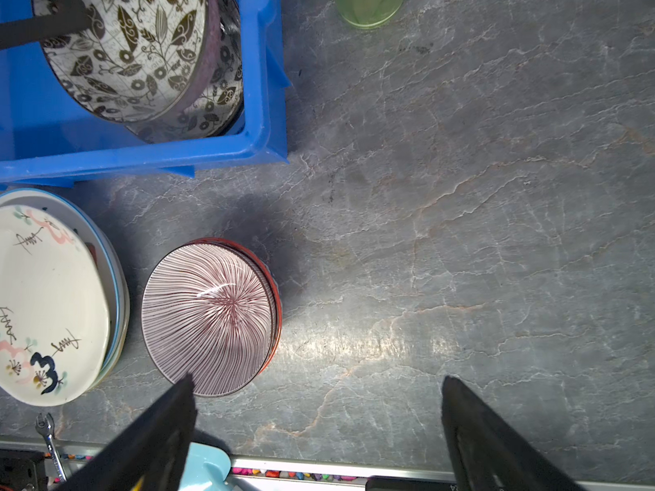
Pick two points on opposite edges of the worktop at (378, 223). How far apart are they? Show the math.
Physical span: about 37.6 cm
Edge pixels: (378, 28), (378, 464)
Span in the image = 464 - 28 = 436 px
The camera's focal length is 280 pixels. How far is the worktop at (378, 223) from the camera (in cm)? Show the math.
Distance from the camera = focal length * physical span / span in the image = 280 * 37.6 / 436 = 24.1 cm
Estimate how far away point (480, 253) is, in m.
0.237
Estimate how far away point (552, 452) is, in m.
0.234
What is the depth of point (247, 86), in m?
0.168
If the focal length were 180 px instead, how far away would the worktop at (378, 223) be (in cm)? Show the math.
Distance from the camera = focal length * physical span / span in the image = 180 * 37.6 / 436 = 15.5 cm
